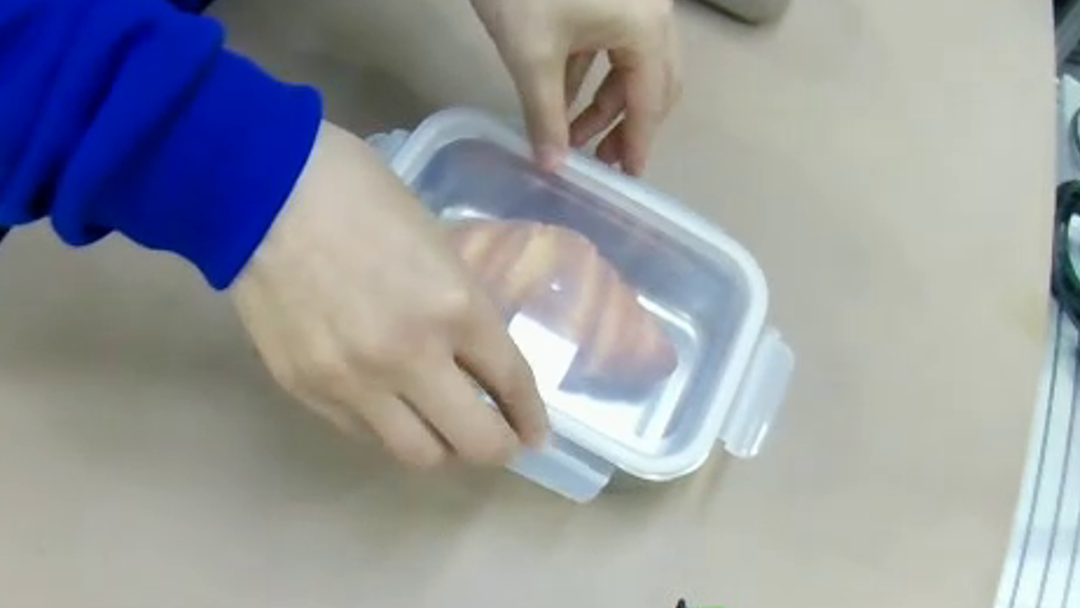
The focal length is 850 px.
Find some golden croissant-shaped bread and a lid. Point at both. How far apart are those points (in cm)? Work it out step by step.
Golden croissant-shaped bread: at (548, 274), depth ≈ 40.3 cm
Lid: at (637, 309), depth ≈ 41.1 cm
Gap across the image ≈ 4.8 cm
Depth gap = 41.1 − 40.3 = 0.8 cm
Total distance = √(gap across the image² + depth gap²) = √(4.8² + 0.8²) = 4.9 cm
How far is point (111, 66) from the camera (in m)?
0.267
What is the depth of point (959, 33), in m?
0.570
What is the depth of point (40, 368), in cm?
41.2
